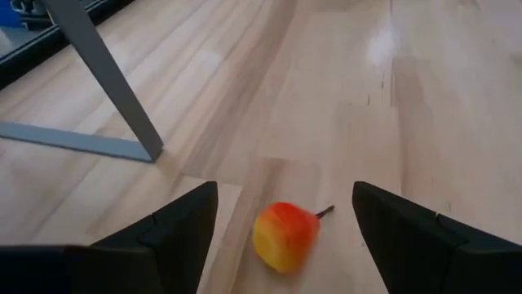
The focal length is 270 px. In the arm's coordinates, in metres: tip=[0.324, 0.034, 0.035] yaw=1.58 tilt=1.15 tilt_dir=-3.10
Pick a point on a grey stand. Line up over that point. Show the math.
Grey stand: pixel (68, 12)
Where the gripper would land: (288, 222)
Gap right in the image ≈ -0.089 m
Gap up in the image ≈ 0.057 m
Image right, in the arm's axes = (cos(yaw), sin(yaw)) = (cos(1.58), sin(1.58)) = (-0.009, 1.000)
Image up, in the arm's axes = (-sin(yaw), cos(yaw)) = (-1.000, -0.009)
Move = gap right · image right + gap up · image up = -0.089 · (-0.009, 1.000) + 0.057 · (-1.000, -0.009) = (-0.056, -0.090) m
Goal = tip + move = (0.324, 0.034) + (-0.056, -0.090) = (0.268, -0.056) m
Distance to move = √((-0.056)² + (-0.090)²) = 0.106 m
Lined up before the move (within 0.02 m)? 0.106 ≥ 0.02, so no
